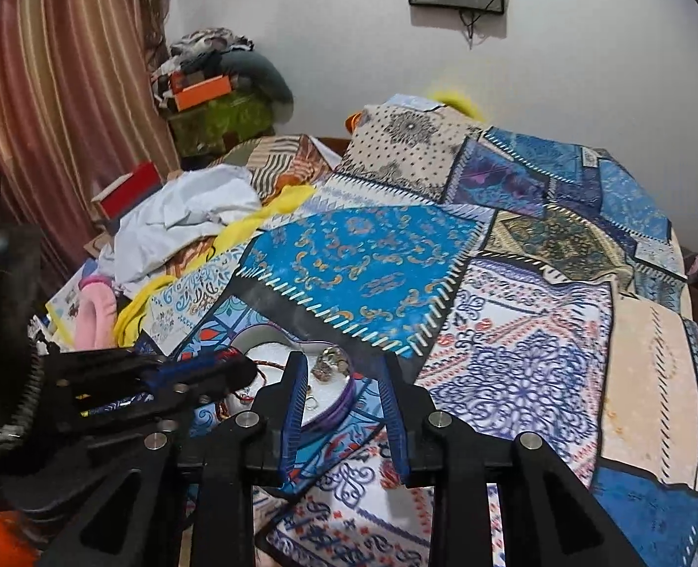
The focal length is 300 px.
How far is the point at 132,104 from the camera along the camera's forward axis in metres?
1.157

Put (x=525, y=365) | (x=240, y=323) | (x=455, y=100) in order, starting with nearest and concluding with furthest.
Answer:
(x=525, y=365)
(x=240, y=323)
(x=455, y=100)

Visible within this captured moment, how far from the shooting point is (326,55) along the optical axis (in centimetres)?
123.5

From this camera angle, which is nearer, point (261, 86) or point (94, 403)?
point (94, 403)

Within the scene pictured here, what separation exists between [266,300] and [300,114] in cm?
162.1

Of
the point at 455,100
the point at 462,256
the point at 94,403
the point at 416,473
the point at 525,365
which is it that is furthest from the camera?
the point at 455,100

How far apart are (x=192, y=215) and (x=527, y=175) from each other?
2.545 feet

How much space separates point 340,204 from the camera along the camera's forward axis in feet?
1.807

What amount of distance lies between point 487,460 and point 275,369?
0.187 metres

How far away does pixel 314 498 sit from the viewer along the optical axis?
0.141 m

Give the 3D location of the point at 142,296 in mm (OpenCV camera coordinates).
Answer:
(-424, 25, 522)

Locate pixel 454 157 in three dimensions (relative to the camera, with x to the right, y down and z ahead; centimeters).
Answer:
(21.0, -24.8, 54.0)

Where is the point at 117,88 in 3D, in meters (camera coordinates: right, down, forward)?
(-1.264, -1.095, 1.046)

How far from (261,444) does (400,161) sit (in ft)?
1.819

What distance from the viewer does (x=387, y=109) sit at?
0.574 meters

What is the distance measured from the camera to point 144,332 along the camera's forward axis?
344mm

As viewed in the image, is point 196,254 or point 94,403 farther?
point 196,254

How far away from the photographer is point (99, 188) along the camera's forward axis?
1.194 metres

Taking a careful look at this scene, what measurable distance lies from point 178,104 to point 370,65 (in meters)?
0.949

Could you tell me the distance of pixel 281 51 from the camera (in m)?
1.284

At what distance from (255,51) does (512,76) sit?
1.373m

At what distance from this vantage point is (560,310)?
0.223 metres

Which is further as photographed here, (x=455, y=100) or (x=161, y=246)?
(x=455, y=100)
